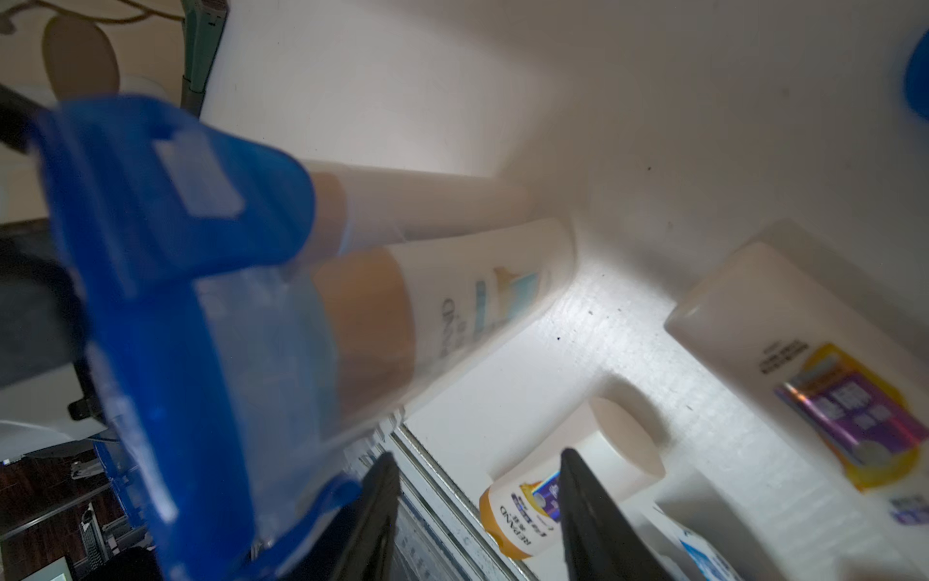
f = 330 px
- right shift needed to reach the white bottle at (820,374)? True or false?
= True.
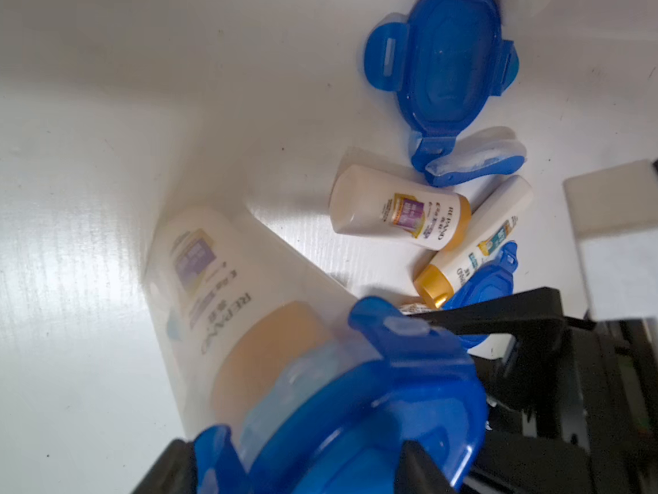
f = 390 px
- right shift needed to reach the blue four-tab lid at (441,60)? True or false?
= True.
